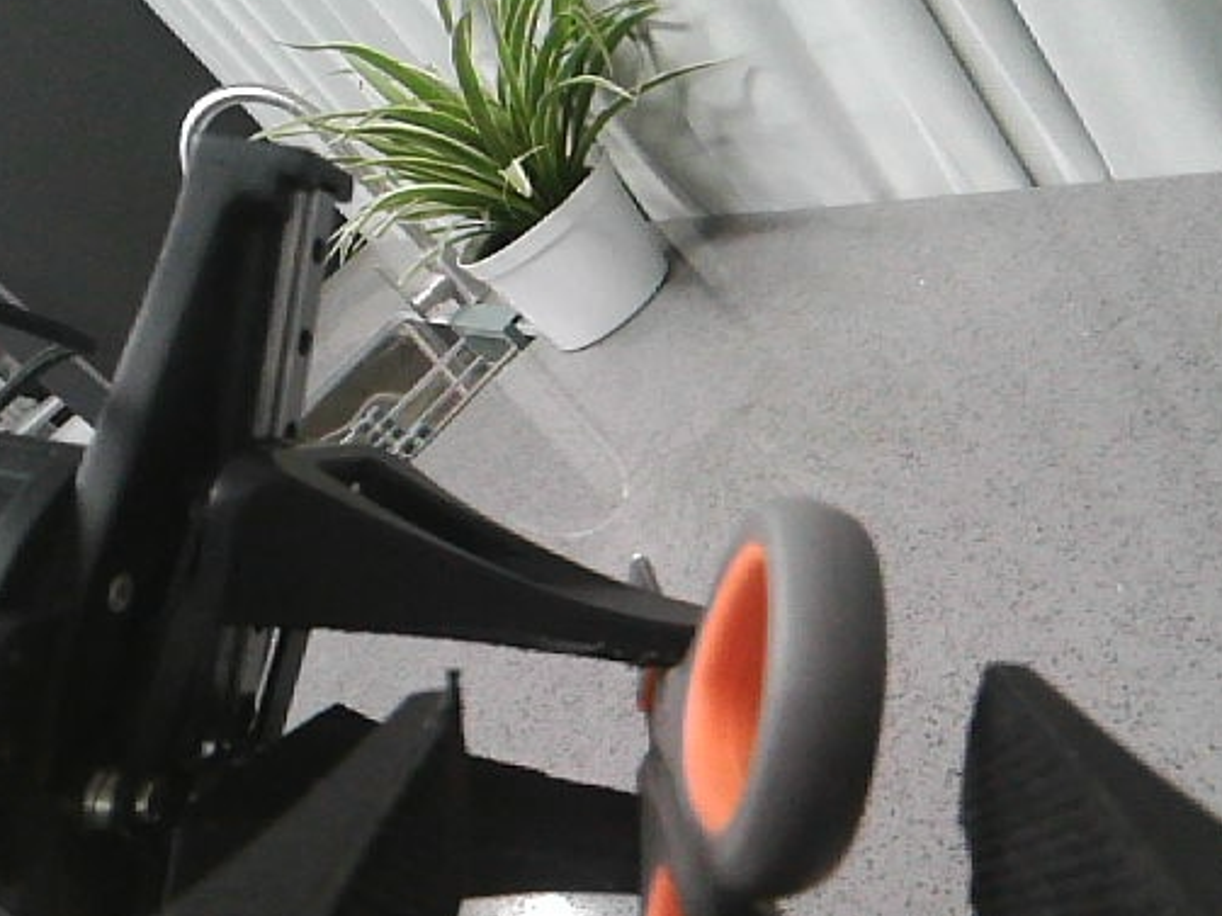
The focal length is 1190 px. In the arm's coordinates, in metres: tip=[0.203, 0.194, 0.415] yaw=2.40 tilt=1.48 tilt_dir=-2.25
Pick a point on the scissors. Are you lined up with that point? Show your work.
Scissors: pixel (754, 771)
Spot straight below the gripper: (742, 784)
Offset right in the picture: about 0.005 m
Offset up in the picture: about -0.007 m
Picture right, in the arm's axes = (cos(yaw), sin(yaw)) = (cos(2.40), sin(2.40)) = (-0.737, 0.675)
Picture up, in the arm's axes = (-sin(yaw), cos(yaw)) = (-0.675, -0.737)
Move = offset right * picture right + offset up * picture up = 0.005 * (-0.737, 0.675) + (-0.007) * (-0.675, -0.737) = (0.001, 0.009) m
Goal = tip + move = (0.203, 0.194) + (0.001, 0.009) = (0.204, 0.203) m
Length of the move = sqrt(0.001^2 + 0.009^2) = 0.009 m
Lined up (within 0.02 m)? 0.009 < 0.02, so yes
